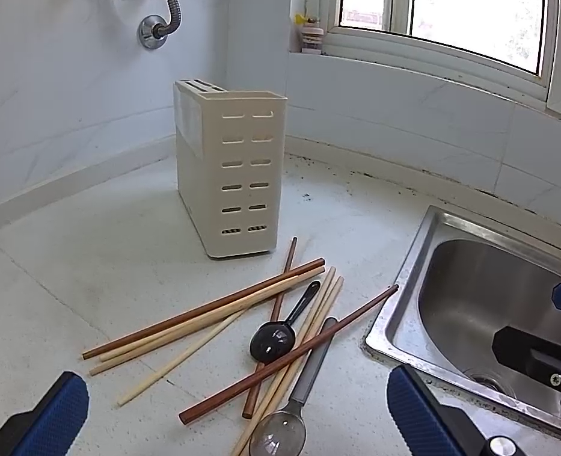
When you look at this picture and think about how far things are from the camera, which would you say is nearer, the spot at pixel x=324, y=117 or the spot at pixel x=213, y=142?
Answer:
the spot at pixel x=213, y=142
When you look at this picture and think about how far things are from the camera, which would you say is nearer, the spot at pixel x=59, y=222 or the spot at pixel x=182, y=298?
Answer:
the spot at pixel x=182, y=298
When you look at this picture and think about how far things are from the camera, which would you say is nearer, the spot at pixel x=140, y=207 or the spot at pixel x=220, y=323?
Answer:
the spot at pixel x=220, y=323
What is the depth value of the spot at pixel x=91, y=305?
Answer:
29.9 cm
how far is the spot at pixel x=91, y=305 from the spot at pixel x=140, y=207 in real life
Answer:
20.7 cm
